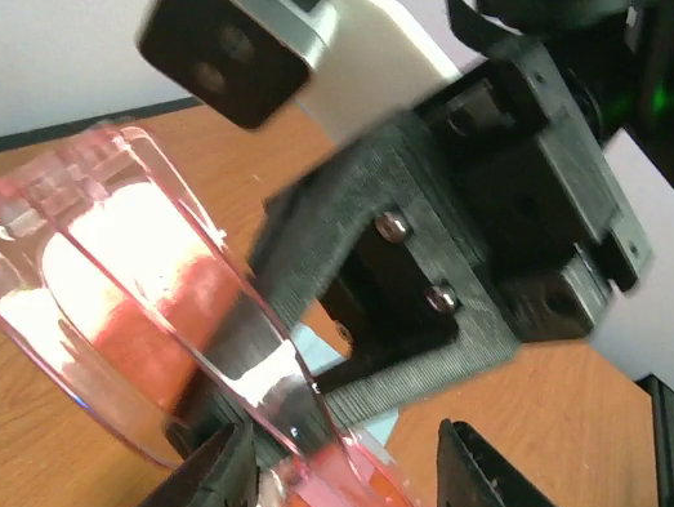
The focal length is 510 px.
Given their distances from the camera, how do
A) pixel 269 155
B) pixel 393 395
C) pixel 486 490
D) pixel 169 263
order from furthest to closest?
pixel 269 155 > pixel 393 395 > pixel 169 263 > pixel 486 490

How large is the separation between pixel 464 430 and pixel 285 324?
4.0cm

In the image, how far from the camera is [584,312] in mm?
112

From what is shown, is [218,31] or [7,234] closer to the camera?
[7,234]

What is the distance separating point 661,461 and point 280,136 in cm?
62.2

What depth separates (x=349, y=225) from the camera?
0.109 m

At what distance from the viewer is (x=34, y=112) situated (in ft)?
1.551

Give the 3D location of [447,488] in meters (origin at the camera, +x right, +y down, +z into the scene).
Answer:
(0.020, 0.041, 0.087)

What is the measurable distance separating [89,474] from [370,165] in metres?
0.282

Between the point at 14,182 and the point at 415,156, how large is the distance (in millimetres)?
79

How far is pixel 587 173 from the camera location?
11.1 cm

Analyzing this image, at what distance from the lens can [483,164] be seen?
4.55 inches

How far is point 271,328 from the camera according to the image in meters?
0.100

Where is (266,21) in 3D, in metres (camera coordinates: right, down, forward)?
(-0.017, -0.056, 0.123)

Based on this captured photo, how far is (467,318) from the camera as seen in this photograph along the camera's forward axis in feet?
0.392

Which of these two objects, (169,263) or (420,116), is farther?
(420,116)

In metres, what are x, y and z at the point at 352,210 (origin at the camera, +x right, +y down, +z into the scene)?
(0.003, -0.009, 0.110)

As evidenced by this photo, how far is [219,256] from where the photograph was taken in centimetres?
9.7

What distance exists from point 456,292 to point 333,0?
7.9cm

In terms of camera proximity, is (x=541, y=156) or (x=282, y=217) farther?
(x=282, y=217)

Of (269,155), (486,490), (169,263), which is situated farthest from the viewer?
(269,155)

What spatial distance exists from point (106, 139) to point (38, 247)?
2.1 centimetres

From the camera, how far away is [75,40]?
1.497 ft
